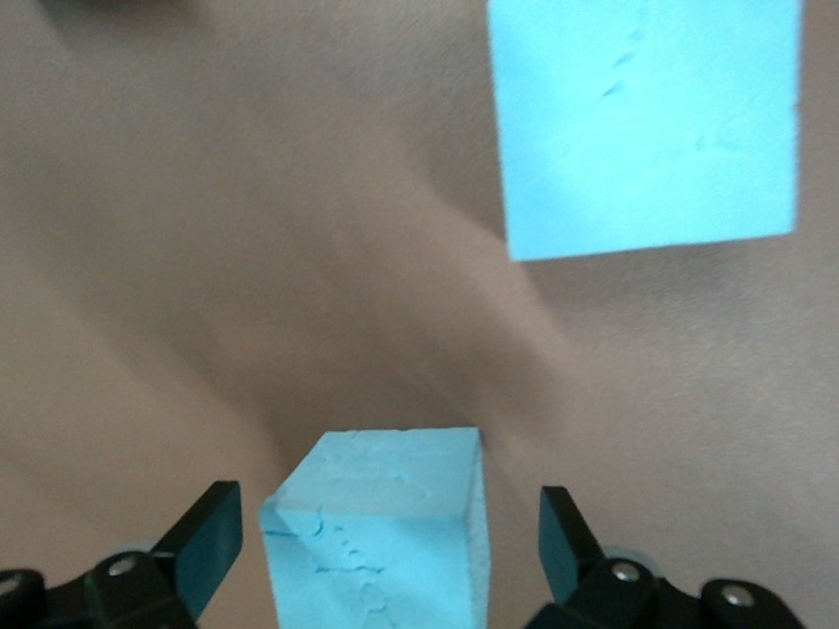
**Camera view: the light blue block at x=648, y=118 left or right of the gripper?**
right

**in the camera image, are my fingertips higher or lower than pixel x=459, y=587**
higher

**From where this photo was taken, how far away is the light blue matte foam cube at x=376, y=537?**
approximately 13.9 cm

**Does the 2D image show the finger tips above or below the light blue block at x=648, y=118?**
below

